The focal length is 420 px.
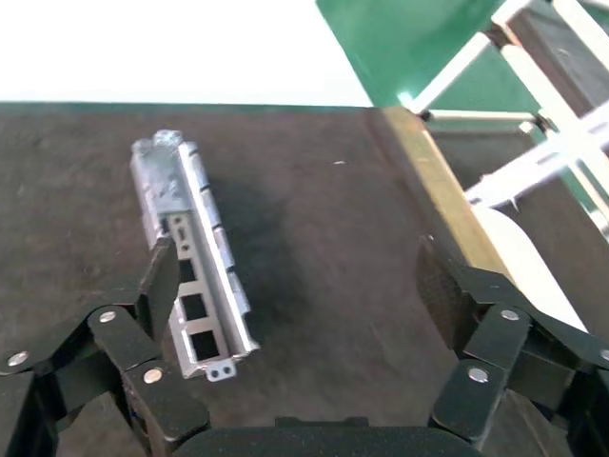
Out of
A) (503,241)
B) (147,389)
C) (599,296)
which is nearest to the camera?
(147,389)

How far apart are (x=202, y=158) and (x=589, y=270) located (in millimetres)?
1499

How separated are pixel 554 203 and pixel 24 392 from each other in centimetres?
161.6

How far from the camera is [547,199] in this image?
4.637 ft

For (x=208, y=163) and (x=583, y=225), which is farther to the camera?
(x=583, y=225)

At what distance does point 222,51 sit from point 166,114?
0.278m

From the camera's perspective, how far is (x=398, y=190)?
0.354 meters

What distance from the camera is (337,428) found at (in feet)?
0.243

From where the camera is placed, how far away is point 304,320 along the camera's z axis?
0.259 m

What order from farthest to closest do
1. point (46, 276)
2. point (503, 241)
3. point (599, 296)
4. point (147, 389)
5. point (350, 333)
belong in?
point (599, 296), point (503, 241), point (350, 333), point (46, 276), point (147, 389)

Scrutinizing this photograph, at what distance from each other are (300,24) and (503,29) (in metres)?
0.553

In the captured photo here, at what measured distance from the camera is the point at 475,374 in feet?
0.296

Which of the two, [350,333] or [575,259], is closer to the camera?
[350,333]

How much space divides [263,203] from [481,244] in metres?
0.195

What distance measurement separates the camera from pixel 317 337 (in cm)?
25.7

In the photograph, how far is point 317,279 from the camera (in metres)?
0.278

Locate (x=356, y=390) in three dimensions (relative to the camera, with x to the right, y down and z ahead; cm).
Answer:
(3.1, 9.8, 25.2)

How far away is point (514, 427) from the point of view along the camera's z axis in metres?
0.291

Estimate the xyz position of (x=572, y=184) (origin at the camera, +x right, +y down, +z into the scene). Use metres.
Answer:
(0.942, -0.156, 1.534)

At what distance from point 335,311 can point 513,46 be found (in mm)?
909

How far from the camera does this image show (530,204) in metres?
1.348

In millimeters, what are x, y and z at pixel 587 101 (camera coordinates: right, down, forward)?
(534, -241, 826)

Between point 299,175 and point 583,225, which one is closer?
point 299,175
